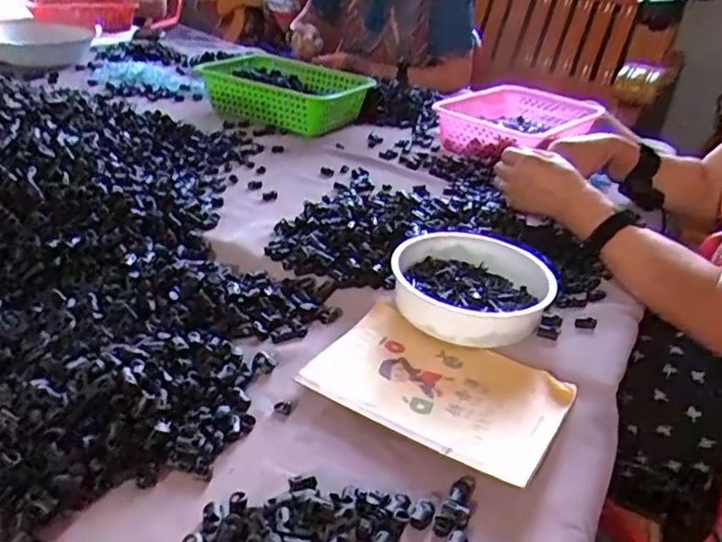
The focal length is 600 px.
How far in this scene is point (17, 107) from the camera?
70.2 centimetres

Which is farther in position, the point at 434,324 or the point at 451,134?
the point at 451,134

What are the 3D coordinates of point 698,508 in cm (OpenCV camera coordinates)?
(40.8, 28.7, 72.1)

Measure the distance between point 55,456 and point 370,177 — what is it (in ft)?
2.032

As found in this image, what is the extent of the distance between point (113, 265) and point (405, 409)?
1.063 ft

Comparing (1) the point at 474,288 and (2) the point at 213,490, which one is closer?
(2) the point at 213,490

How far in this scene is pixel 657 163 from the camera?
94.9cm

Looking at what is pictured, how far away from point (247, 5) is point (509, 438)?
2.080 metres

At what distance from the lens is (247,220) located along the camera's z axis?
752 mm

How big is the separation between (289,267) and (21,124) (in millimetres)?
344

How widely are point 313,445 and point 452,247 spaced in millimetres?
306

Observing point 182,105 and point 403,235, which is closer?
point 403,235

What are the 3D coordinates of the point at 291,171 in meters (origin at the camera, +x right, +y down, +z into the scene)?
(-0.103, -0.149, 0.893)

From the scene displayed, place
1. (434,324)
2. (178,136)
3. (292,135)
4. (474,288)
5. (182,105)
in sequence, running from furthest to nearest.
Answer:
1. (182,105)
2. (292,135)
3. (178,136)
4. (474,288)
5. (434,324)

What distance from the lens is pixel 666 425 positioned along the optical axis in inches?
28.60

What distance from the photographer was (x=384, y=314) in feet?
1.966

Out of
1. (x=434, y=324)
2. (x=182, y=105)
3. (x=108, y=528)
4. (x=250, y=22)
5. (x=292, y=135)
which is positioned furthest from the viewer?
(x=250, y=22)

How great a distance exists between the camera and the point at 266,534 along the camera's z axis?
1.265 ft

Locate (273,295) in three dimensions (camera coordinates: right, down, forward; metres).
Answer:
(-0.091, 0.025, 0.622)

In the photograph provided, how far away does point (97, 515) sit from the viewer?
1.297 ft

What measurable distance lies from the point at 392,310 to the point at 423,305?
5.1 centimetres

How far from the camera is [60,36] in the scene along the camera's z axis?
1.379 metres

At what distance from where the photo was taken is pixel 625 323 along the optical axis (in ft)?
2.071
